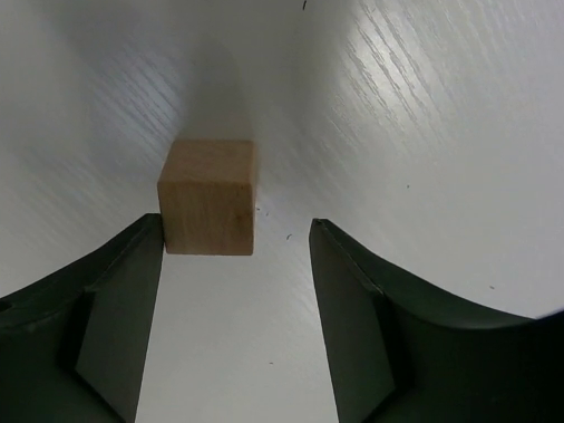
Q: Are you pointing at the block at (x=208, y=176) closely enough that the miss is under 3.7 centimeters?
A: yes
